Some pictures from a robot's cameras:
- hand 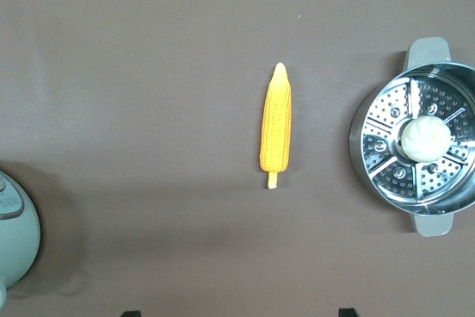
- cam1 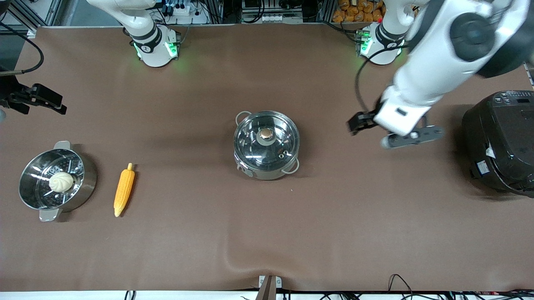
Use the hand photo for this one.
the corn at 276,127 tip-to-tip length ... 8 inches
